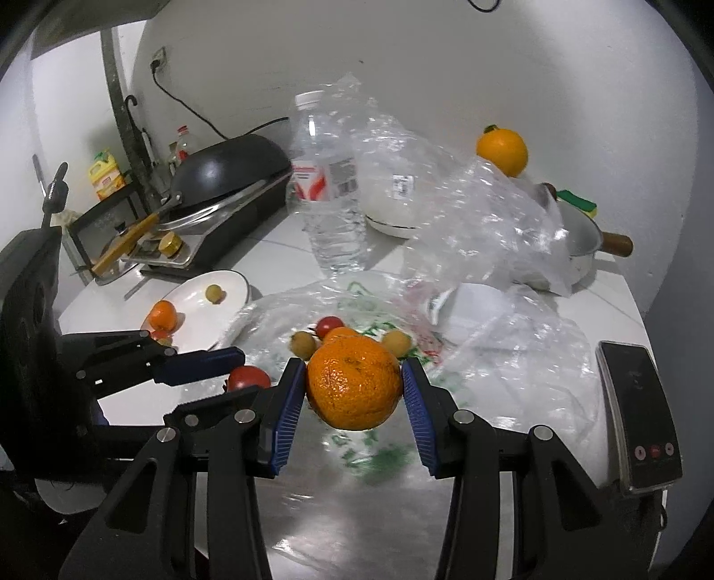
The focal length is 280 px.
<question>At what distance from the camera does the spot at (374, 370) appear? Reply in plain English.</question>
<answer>Roughly 108 mm from the viewpoint.</answer>
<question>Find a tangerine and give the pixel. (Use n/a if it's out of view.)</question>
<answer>(354, 387)</answer>
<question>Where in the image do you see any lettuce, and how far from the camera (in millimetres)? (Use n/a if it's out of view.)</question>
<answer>n/a</answer>
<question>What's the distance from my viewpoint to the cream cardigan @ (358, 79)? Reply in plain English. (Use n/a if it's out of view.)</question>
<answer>n/a</answer>
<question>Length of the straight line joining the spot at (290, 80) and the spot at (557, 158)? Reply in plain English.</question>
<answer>Straight line: 624 mm.</answer>
